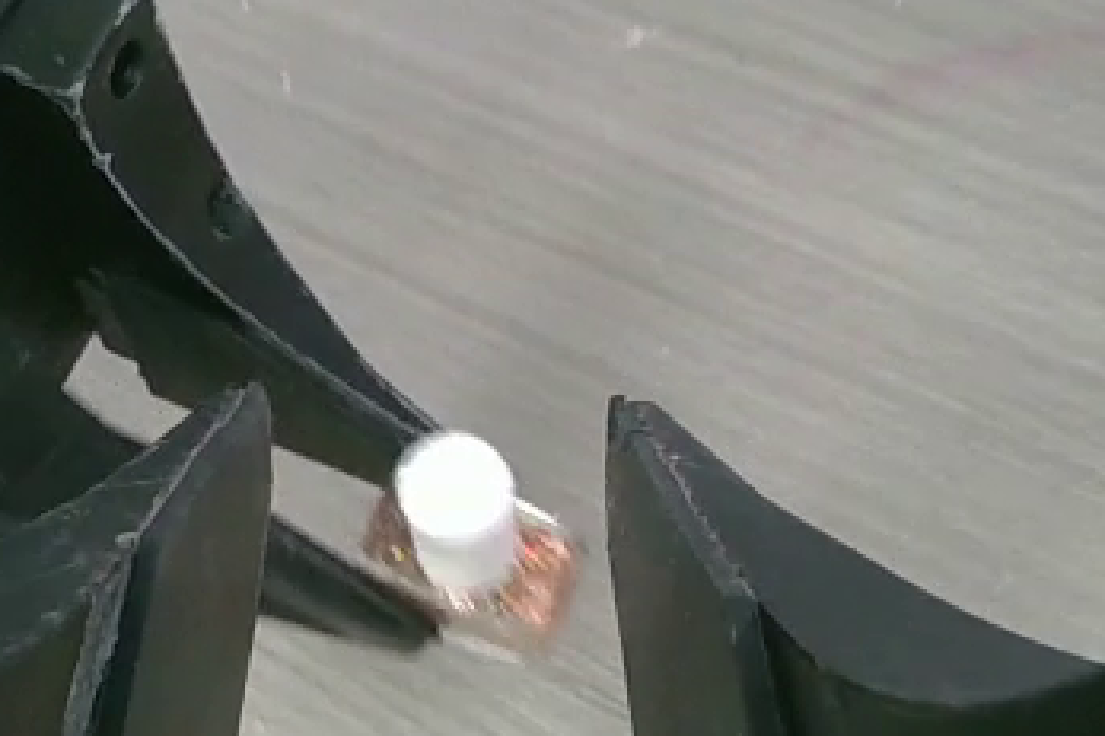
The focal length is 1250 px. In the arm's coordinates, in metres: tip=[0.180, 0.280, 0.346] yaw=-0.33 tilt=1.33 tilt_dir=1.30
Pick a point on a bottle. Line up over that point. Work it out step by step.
Bottle: pixel (466, 549)
Where the gripper would land: (474, 484)
Error right in the picture ≈ -0.003 m
Error up in the picture ≈ -0.007 m
Picture right, in the arm's axes = (cos(yaw), sin(yaw)) = (cos(-0.33), sin(-0.33)) = (0.946, -0.324)
Picture up, in the arm's axes = (-sin(yaw), cos(yaw)) = (0.324, 0.946)
Move = error right · picture right + error up · picture up = -0.003 · (0.946, -0.324) + (-0.007) · (0.324, 0.946) = (-0.005, -0.006) m
Target = tip + move = (0.180, 0.280) + (-0.005, -0.006) = (0.175, 0.274) m
Length of the move = √((-0.005)² + (-0.006)²) = 0.008 m
Lined up already (within 0.02 m)? 0.008 < 0.02, so yes
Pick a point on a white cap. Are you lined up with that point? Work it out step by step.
White cap: pixel (453, 485)
Where the gripper would land: (474, 484)
Error right in the picture ≈ -0.003 m
Error up in the picture ≈ 0.000 m
Picture right, in the arm's axes = (cos(yaw), sin(yaw)) = (cos(-0.33), sin(-0.33)) = (0.946, -0.324)
Picture up, in the arm's axes = (-sin(yaw), cos(yaw)) = (0.324, 0.946)
Move = error right · picture right + error up · picture up = -0.003 · (0.946, -0.324) + 0.000 · (0.324, 0.946) = (-0.003, 0.001) m
Target = tip + move = (0.180, 0.280) + (-0.003, 0.001) = (0.177, 0.281) m
Length of the move = √((-0.003)² + 0.001²) = 0.003 m
Lined up (within 0.02 m)? 0.003 < 0.02, so yes
